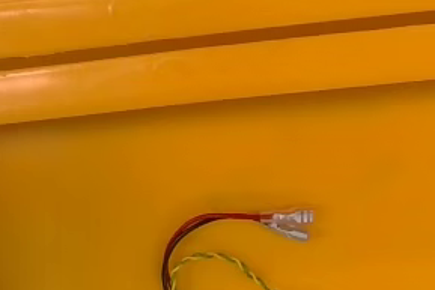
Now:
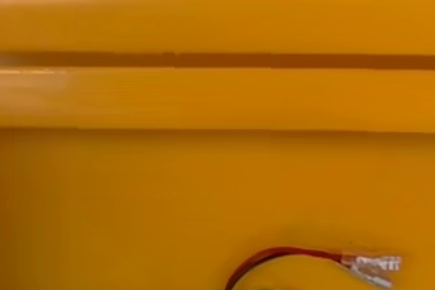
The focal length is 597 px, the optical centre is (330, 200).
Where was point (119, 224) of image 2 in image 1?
[62, 210]
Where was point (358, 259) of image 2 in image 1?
[275, 216]
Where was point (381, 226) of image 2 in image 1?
[291, 184]
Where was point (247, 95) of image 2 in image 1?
[119, 79]
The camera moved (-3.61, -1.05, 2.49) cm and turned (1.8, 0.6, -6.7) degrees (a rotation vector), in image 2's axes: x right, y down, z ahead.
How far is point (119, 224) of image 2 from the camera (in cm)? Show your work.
In image 1: (62, 210)
Lens distortion: small
Without the rotation = (62, 210) rotated by (-1.8, -0.6, 6.7) degrees = (54, 197)
Disparity in x = 54 - 119 = -65 px
Pixels from centre = 54 - 330 = -276 px
Depth = (focal length * move right - pixels from centre * move ahead) / disparity = (597 * (-3.61) - (-276) * 2.49) / (-65) = (-2155.17 - (-687.24)) / (-65) = -1467.93 / (-65) = 22.6 cm
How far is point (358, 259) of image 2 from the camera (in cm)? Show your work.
In image 1: (275, 216)
Lens distortion: small
Without the rotation = (275, 216) rotated by (-1.8, -0.6, 6.7) degrees = (266, 228)
Disparity in x = 266 - 358 = -92 px
Pixels from centre = 266 - 330 = -64 px
Depth = (focal length * move right - pixels from centre * move ahead) / disparity = (597 * (-3.61) - (-64) * 2.49) / (-92) = (-2155.17 - (-159.36)) / (-92) = -1995.81 / (-92) = 21.7 cm
